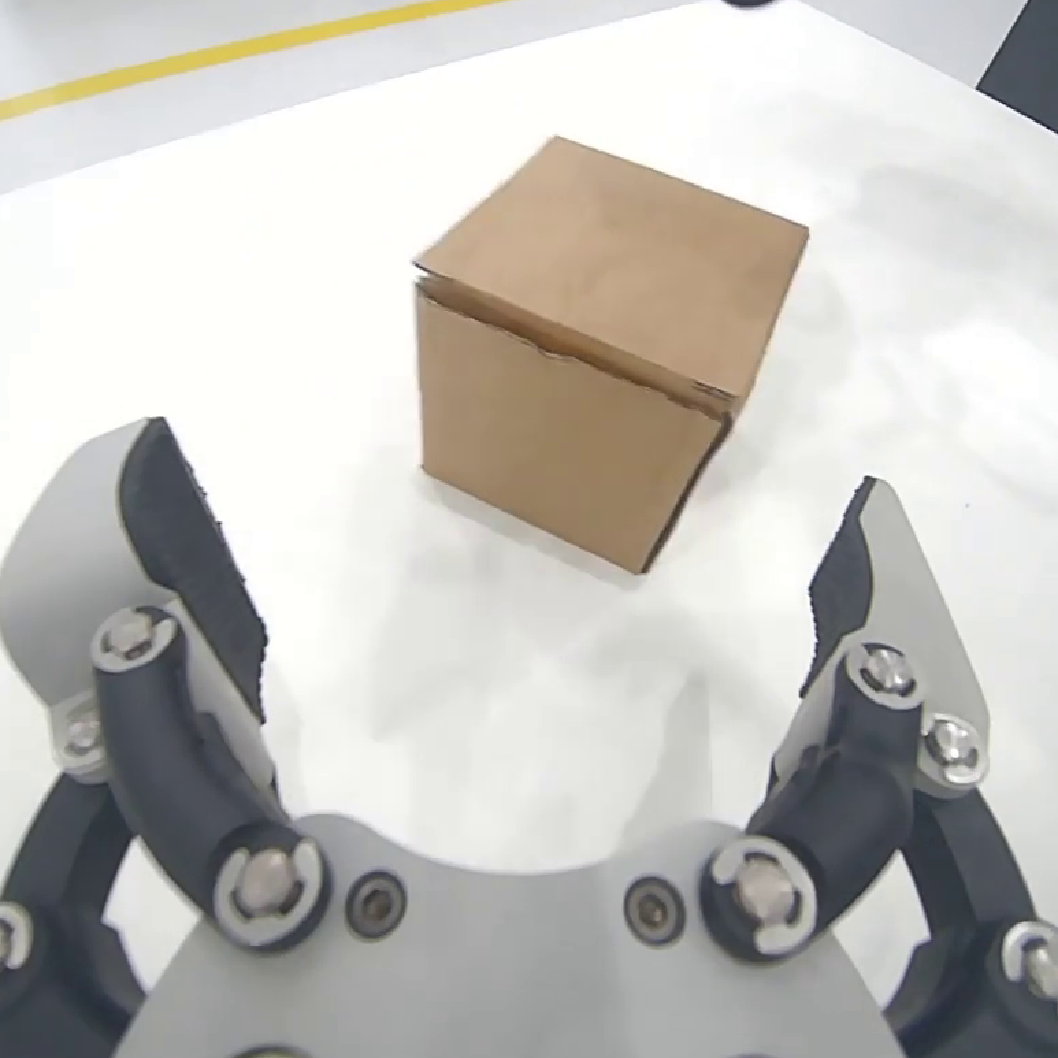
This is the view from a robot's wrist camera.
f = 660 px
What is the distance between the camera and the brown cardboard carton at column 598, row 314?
0.150 meters
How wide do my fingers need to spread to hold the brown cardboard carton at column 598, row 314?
0.080 meters
